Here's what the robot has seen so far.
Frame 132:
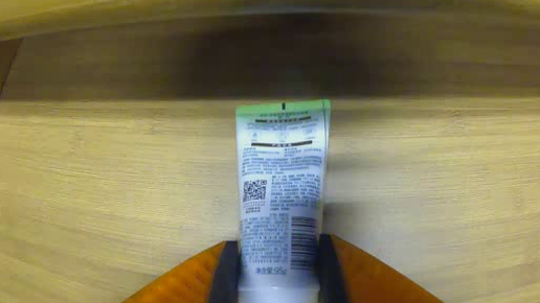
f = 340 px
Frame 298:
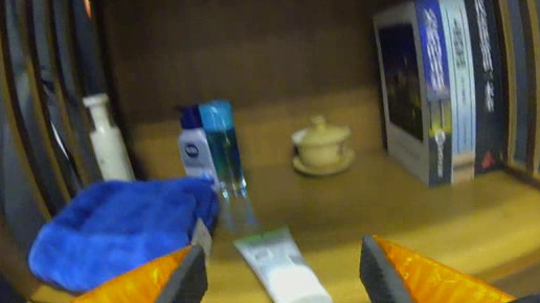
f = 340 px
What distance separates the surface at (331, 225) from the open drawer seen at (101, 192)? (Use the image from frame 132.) 14 centimetres
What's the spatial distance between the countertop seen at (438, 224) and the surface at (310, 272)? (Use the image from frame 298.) 15 centimetres
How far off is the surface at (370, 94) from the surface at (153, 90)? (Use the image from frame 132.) 14 centimetres
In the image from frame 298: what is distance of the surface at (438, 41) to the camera 31 centimetres
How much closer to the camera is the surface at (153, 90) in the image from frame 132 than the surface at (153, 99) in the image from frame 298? 31 centimetres
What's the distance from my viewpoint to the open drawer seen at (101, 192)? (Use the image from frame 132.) 20 centimetres
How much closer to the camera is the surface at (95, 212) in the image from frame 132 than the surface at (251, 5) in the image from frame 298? 28 centimetres
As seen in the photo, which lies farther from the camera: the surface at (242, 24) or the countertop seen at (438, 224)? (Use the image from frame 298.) the surface at (242, 24)
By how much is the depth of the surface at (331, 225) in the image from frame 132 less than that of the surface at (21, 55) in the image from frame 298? 11 centimetres
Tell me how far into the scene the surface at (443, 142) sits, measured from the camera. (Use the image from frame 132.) 19 centimetres
